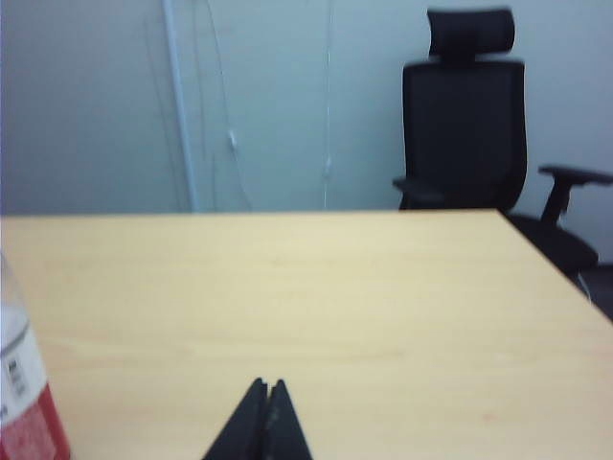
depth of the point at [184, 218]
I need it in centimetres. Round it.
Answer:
73 cm.
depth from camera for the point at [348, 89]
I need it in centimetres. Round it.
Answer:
179 cm.
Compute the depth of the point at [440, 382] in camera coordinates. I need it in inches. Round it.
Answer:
14 in.
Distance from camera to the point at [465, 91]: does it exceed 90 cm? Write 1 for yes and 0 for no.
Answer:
1
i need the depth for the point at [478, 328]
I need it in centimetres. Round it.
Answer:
42 cm.
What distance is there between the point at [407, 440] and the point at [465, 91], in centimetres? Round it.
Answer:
140 cm.
